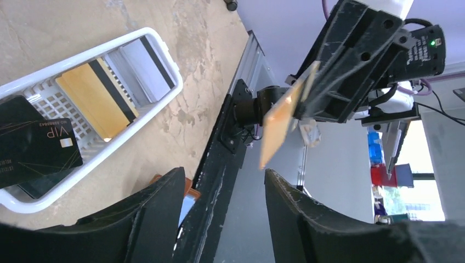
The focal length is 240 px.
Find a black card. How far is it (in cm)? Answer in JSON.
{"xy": [39, 149], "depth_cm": 22.3}
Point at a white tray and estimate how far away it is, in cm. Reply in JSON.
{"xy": [33, 84], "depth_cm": 22.2}
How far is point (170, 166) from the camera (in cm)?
40.7
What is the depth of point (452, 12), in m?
0.554
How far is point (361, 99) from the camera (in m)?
0.233
